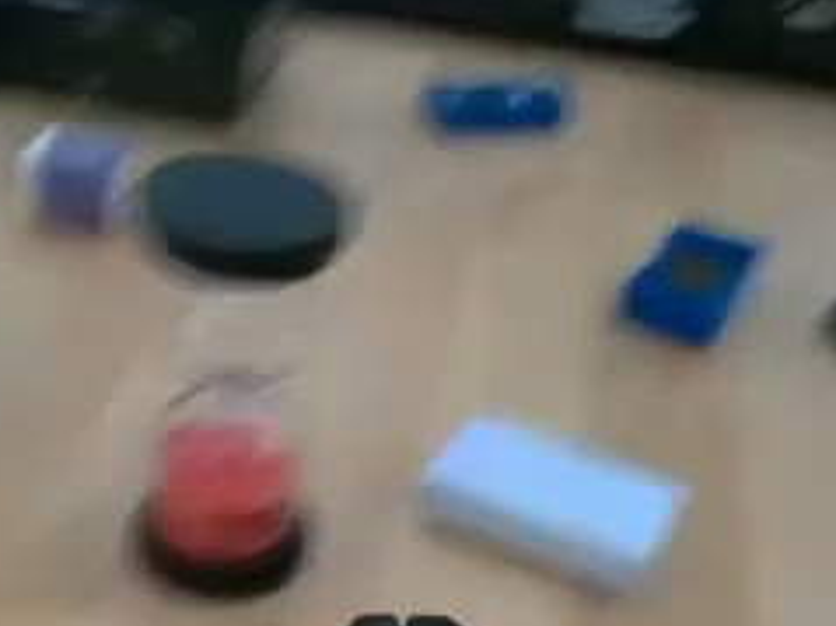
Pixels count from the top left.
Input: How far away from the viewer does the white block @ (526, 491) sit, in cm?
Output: Roughly 29.3cm
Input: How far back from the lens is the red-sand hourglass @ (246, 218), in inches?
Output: Roughly 8.9in
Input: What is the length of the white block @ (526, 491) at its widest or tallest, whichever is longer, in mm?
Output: Roughly 61mm
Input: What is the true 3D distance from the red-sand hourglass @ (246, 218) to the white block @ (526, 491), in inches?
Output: Roughly 4.4in
